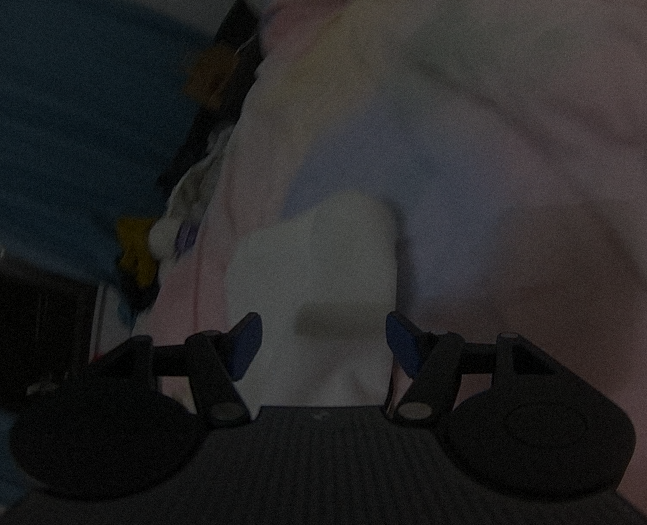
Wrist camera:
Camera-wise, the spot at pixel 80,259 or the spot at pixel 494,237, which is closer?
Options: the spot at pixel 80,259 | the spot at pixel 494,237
the spot at pixel 494,237
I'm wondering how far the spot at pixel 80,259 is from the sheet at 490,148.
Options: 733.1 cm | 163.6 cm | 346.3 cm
163.6 cm
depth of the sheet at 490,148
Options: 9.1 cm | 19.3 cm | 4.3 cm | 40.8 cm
19.3 cm
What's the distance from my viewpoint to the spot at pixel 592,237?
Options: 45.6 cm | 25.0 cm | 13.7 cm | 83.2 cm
13.7 cm
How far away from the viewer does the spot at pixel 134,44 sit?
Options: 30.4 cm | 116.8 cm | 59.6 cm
116.8 cm
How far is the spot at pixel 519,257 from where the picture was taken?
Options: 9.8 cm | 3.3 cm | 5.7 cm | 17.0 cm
17.0 cm
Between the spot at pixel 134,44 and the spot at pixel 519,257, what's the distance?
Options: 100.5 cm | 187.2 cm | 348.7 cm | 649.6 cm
187.2 cm
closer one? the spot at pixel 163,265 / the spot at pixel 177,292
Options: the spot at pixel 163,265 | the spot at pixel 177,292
the spot at pixel 177,292
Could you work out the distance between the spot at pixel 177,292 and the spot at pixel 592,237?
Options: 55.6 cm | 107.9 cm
55.6 cm
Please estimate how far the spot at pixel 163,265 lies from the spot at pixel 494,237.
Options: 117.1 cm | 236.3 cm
117.1 cm
